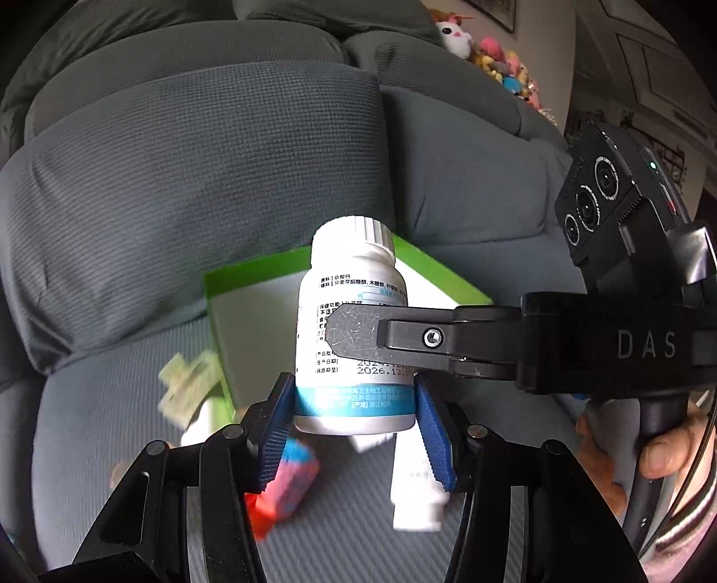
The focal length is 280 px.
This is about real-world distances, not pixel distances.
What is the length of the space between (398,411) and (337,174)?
1.110 feet

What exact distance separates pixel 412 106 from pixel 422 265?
34.7cm

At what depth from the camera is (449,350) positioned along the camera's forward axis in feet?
0.242

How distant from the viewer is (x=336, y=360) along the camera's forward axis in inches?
3.97

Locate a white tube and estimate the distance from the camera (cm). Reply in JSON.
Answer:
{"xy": [417, 485], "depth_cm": 16.3}

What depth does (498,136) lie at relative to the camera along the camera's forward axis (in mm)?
558

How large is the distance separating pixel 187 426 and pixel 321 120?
15.71 inches

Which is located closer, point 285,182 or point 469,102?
point 285,182

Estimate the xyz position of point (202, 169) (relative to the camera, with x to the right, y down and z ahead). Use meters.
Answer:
(-0.178, -0.158, 0.258)

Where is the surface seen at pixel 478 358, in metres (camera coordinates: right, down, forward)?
(0.033, 0.014, 0.067)

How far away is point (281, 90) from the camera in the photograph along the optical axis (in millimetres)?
273

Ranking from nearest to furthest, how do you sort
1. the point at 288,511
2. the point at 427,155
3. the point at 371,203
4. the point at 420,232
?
the point at 288,511, the point at 371,203, the point at 427,155, the point at 420,232

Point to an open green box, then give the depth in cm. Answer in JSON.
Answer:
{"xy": [251, 278], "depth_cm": 33.9}

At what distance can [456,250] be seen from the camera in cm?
56.3

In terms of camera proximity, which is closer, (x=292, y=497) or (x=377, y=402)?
(x=377, y=402)

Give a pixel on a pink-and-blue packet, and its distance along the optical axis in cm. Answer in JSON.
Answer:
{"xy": [291, 480], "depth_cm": 15.7}

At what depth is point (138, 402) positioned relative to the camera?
0.758 ft

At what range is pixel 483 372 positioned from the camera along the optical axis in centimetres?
6.7

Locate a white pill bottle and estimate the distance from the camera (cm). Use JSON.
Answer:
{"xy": [354, 287], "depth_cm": 11.4}

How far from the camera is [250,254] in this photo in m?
0.330

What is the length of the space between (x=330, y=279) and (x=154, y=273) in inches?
11.15
